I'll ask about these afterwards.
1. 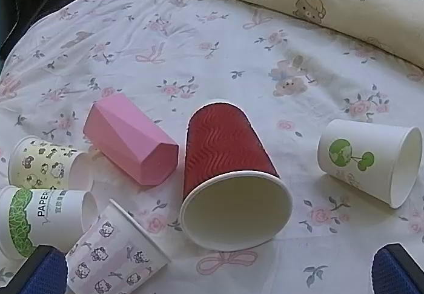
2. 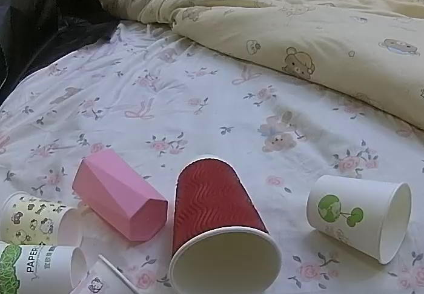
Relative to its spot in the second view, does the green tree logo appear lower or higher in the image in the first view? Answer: higher
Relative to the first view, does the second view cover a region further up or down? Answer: up
